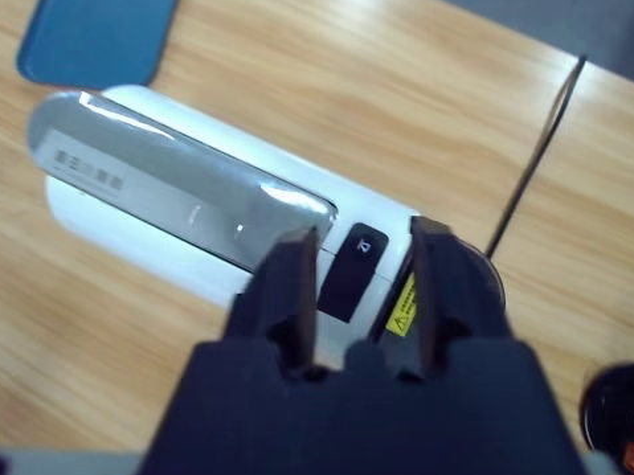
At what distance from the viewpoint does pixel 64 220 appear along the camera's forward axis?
0.236 metres

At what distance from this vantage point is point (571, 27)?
4.106ft

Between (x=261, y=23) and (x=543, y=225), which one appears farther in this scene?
(x=261, y=23)

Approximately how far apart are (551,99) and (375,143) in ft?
0.692

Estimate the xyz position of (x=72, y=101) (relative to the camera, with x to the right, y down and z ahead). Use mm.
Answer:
(-129, -72, 226)

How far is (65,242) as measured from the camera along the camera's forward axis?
1.474 feet

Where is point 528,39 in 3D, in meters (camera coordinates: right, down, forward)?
(0.252, -0.238, 0.450)

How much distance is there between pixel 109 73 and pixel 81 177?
0.333 m

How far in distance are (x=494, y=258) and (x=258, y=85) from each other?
12.95 inches

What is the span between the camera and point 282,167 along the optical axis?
216 millimetres

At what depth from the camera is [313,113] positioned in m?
0.455

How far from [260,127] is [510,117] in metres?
0.284

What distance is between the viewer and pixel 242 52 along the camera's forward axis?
48.0cm

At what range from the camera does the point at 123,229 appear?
221 mm

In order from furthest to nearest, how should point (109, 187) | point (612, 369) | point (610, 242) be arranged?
point (610, 242), point (612, 369), point (109, 187)

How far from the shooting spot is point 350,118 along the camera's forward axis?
0.449 m

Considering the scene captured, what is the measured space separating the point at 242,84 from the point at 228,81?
0.057 feet

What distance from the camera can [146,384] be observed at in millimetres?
408

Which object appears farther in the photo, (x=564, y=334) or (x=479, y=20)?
(x=479, y=20)

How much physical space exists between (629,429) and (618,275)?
0.497 ft

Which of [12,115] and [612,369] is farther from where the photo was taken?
[12,115]

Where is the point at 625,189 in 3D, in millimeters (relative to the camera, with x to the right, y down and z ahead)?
(337, -53, 397)

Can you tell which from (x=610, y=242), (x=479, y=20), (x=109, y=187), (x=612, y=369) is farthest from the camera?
(x=479, y=20)
